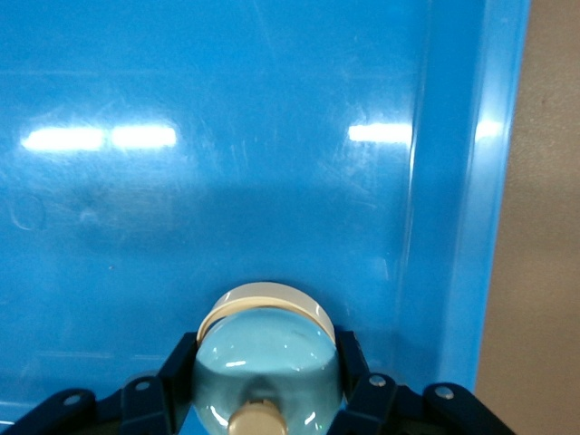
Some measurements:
Estimate the camera's range to the point at [447, 389].
(A) 53 millimeters (B) 104 millimeters (C) 202 millimeters (D) 394 millimeters
B
How far off is the point at [51, 381] from whoever took this picture?
(A) 103 millimeters (B) 174 millimeters
B
Answer this for the image: the point at [234, 348] closer to the camera than the point at [33, 20]?
(A) No (B) Yes
B
What is the depth value of the point at [472, 106]?
(A) 451 millimeters (B) 120 millimeters (C) 62 millimeters (D) 233 millimeters
B
Of the point at [289, 340] and the point at [219, 234], which one is farther from the camera?
(A) the point at [289, 340] (B) the point at [219, 234]
B
